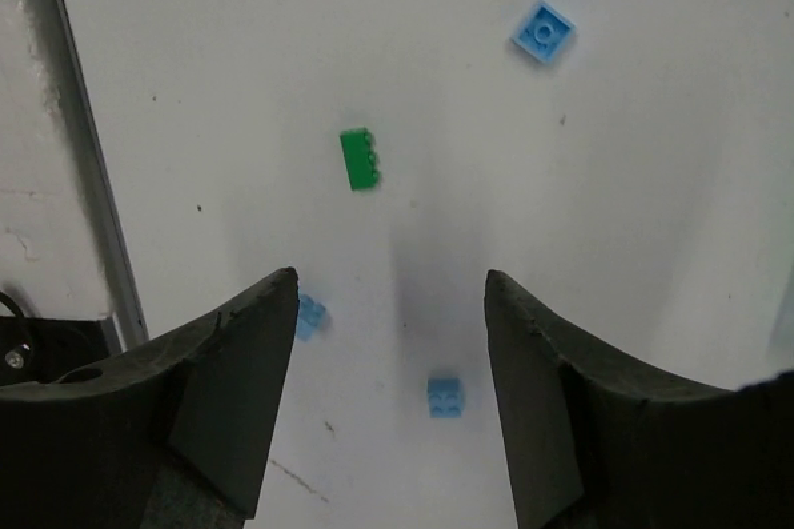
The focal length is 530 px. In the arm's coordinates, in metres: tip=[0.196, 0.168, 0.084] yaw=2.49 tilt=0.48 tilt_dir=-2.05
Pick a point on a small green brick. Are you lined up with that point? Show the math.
Small green brick: at (357, 141)
Going straight down, the gripper lands at: (413, 188)
Error right in the image ≈ -0.022 m
Error up in the image ≈ 0.021 m
Image right, in the arm's axes = (cos(yaw), sin(yaw)) = (cos(2.49), sin(2.49)) = (-0.795, 0.606)
Image up, in the arm's axes = (-sin(yaw), cos(yaw)) = (-0.606, -0.795)
Move = error right × image right + error up × image up = -0.022 × (-0.795, 0.606) + 0.021 × (-0.606, -0.795) = (0.005, -0.030) m
Goal = tip + move = (0.196, 0.168) + (0.005, -0.030) = (0.201, 0.138) m
Distance to move = √(0.005² + (-0.030)²) = 0.030 m
Lined up (within 0.02 m)? 0.030 ≥ 0.02, so no
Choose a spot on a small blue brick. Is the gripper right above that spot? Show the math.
Small blue brick: at (312, 312)
Going straight down, the gripper lands at: (413, 188)
Error right in the image ≈ -0.047 m
Error up in the image ≈ -0.060 m
Image right, in the arm's axes = (cos(yaw), sin(yaw)) = (cos(2.49), sin(2.49)) = (-0.795, 0.606)
Image up, in the arm's axes = (-sin(yaw), cos(yaw)) = (-0.606, -0.795)
Move = error right × image right + error up × image up = -0.047 × (-0.795, 0.606) + (-0.060) × (-0.606, -0.795) = (0.074, 0.019) m
Goal = tip + move = (0.196, 0.168) + (0.074, 0.019) = (0.270, 0.187) m
Distance to move = √(0.074² + 0.019²) = 0.076 m
Lined up (within 0.02 m)? 0.076 ≥ 0.02, so no
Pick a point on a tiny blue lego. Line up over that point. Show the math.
Tiny blue lego: at (544, 32)
Going straight down, the gripper lands at: (413, 188)
Error right in the image ≈ 0.047 m
Error up in the image ≈ 0.062 m
Image right, in the arm's axes = (cos(yaw), sin(yaw)) = (cos(2.49), sin(2.49)) = (-0.795, 0.606)
Image up, in the arm's axes = (-sin(yaw), cos(yaw)) = (-0.606, -0.795)
Move = error right × image right + error up × image up = 0.047 × (-0.795, 0.606) + 0.062 × (-0.606, -0.795) = (-0.075, -0.021) m
Goal = tip + move = (0.196, 0.168) + (-0.075, -0.021) = (0.121, 0.147) m
Distance to move = √((-0.075)² + (-0.021)²) = 0.078 m
Lined up already (within 0.02 m)? 0.078 ≥ 0.02, so no
